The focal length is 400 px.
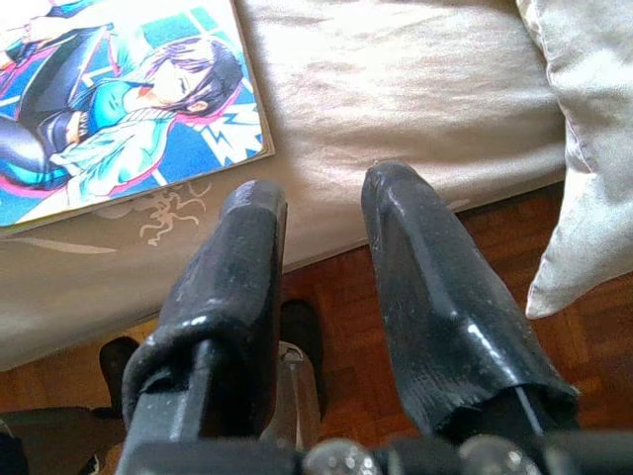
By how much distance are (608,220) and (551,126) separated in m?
0.065

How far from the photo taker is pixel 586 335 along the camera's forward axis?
0.693 m

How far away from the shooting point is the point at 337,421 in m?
0.685

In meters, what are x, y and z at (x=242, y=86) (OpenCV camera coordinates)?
(-0.040, -0.085, 0.226)

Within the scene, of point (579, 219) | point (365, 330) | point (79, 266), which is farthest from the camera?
point (365, 330)

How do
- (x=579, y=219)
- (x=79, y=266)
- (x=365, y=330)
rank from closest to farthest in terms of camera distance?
(x=579, y=219), (x=79, y=266), (x=365, y=330)

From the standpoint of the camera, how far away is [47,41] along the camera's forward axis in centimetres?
23.8

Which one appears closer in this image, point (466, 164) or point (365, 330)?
point (466, 164)

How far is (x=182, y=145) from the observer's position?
23.0 cm

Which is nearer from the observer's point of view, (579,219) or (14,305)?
(579,219)

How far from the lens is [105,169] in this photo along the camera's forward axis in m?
0.233

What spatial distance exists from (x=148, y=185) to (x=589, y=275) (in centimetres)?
26.4

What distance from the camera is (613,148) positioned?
0.184 metres

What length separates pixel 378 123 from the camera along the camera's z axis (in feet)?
0.776

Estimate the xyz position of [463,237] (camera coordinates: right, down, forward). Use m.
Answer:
(0.026, 0.001, 0.067)

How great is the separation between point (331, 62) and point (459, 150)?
94 mm

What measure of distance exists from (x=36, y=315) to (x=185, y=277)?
0.879ft

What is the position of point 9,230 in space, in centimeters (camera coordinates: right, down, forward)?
(-18.3, -0.2, 23.6)

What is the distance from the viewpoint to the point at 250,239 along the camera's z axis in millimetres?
67

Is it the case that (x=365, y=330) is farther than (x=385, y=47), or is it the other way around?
(x=365, y=330)

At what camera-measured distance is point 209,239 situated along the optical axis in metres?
0.070

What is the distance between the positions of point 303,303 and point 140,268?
1.437ft

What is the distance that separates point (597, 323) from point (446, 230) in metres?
0.810
